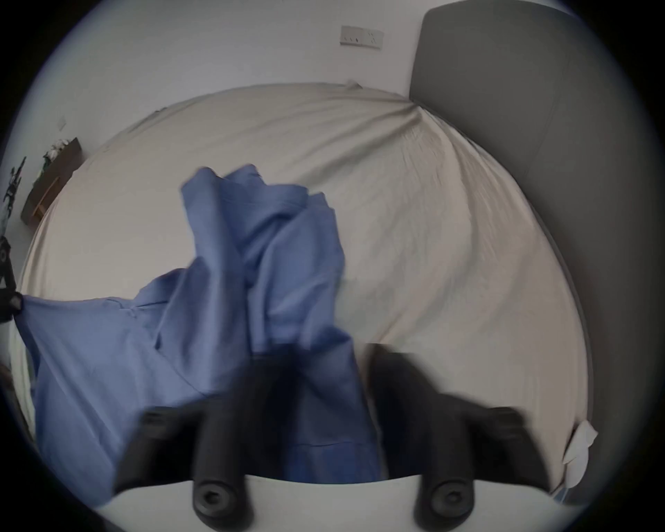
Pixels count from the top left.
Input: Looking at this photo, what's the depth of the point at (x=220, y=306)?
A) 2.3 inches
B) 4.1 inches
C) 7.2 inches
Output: B) 4.1 inches
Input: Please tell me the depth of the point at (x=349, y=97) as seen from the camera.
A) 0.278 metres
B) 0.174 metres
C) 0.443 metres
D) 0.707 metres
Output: C) 0.443 metres
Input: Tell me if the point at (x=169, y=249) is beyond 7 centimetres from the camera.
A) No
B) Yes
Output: B) Yes
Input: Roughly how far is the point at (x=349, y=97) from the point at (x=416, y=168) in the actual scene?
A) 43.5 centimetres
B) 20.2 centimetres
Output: A) 43.5 centimetres
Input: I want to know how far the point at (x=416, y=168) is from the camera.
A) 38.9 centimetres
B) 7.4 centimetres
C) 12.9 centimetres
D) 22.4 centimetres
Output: D) 22.4 centimetres
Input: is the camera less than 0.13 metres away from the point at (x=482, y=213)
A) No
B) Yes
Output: A) No
